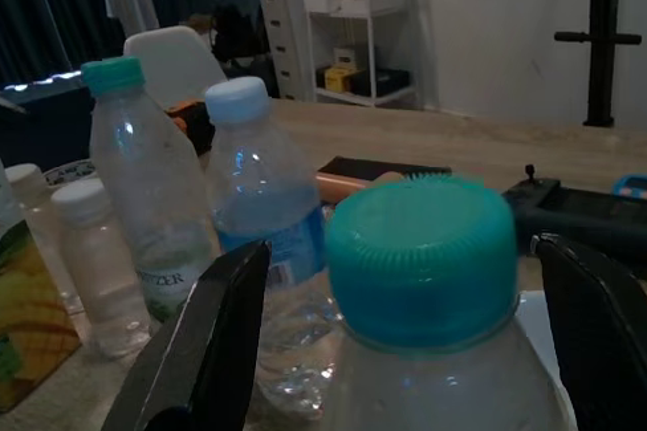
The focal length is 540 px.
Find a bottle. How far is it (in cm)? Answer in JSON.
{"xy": [264, 192], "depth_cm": 25.6}
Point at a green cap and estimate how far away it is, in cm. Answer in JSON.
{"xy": [423, 259], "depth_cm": 8.7}
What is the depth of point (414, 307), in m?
0.089
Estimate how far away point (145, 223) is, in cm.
29.4
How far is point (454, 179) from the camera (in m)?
0.113
